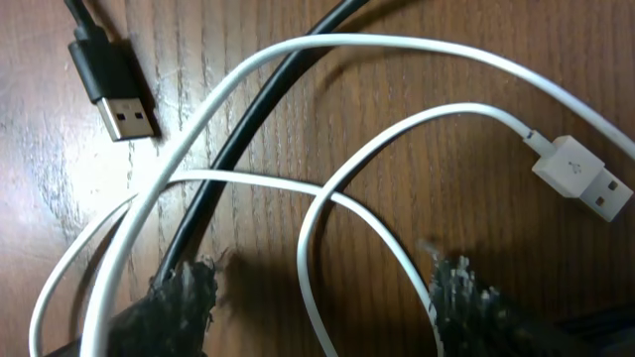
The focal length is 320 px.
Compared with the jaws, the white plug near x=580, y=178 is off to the right.
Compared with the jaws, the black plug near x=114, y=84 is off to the left.
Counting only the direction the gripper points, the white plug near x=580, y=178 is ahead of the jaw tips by 1.4 cm.
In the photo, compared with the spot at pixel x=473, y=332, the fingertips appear higher.
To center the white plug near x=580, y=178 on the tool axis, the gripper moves 7.9 cm to the right and 3.1 cm up.
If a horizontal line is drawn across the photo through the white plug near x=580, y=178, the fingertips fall below it.
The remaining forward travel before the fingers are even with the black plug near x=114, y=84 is 2.6 cm.
